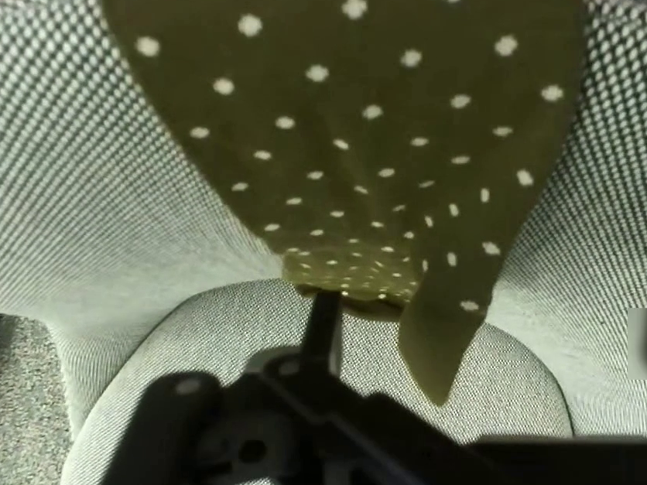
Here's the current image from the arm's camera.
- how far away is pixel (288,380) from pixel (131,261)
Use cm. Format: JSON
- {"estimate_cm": 13.9}
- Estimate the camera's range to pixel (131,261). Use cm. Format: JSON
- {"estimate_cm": 23.2}
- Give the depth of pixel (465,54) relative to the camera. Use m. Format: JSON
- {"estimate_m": 0.108}
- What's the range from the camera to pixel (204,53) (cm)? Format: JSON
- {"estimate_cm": 11.5}
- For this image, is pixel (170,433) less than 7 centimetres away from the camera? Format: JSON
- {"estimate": false}
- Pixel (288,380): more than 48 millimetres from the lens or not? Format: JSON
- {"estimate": true}
